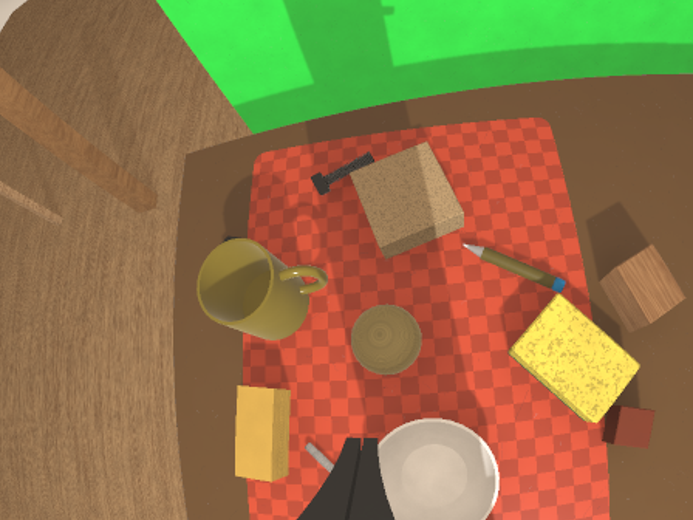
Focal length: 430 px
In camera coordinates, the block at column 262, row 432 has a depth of 15 inches.
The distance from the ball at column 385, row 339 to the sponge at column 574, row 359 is 7 inches.
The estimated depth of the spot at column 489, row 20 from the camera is 24 inches.
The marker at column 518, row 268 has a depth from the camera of 16 inches.
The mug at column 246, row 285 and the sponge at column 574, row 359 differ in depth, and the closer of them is the sponge.
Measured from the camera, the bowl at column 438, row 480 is 14 inches away.
